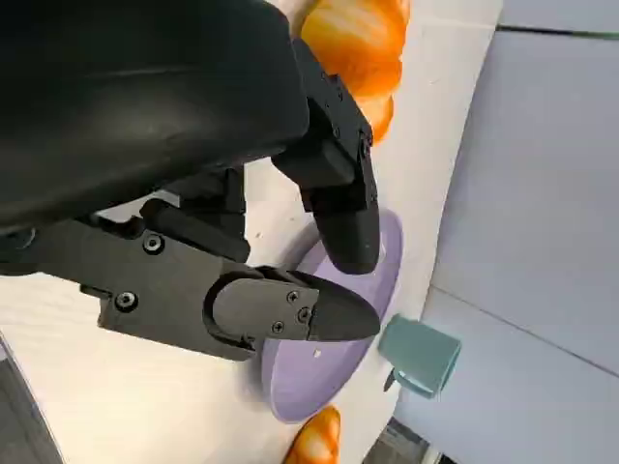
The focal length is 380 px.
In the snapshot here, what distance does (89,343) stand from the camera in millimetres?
164

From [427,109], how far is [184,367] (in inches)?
13.03

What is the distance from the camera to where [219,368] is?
9.77 inches

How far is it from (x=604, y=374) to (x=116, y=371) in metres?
0.59

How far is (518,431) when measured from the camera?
2.044 feet

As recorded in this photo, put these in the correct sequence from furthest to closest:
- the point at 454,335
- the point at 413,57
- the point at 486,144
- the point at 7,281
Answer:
the point at 454,335, the point at 486,144, the point at 413,57, the point at 7,281

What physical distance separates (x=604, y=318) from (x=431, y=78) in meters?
0.38

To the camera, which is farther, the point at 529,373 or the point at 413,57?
the point at 529,373

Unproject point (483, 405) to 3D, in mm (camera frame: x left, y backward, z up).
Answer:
(-293, -657, -301)

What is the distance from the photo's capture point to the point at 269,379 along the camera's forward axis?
0.26m

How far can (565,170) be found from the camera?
0.46m

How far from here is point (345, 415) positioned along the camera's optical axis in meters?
0.53

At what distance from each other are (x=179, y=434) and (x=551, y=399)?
563 mm

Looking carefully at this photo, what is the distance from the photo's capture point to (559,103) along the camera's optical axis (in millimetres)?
444

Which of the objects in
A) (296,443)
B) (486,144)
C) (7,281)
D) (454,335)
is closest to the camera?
(7,281)

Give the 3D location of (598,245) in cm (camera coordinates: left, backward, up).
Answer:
(-34.7, -46.1, -1.4)

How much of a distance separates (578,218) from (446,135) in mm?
193

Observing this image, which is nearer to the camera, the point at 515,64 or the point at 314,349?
the point at 314,349

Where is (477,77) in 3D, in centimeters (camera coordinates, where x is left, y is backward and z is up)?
(-21.3, -49.7, 20.6)

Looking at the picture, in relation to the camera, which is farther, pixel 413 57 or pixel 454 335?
pixel 454 335

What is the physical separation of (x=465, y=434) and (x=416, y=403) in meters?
0.10

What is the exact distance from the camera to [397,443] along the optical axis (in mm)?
3142

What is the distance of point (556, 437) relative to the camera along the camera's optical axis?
0.58m
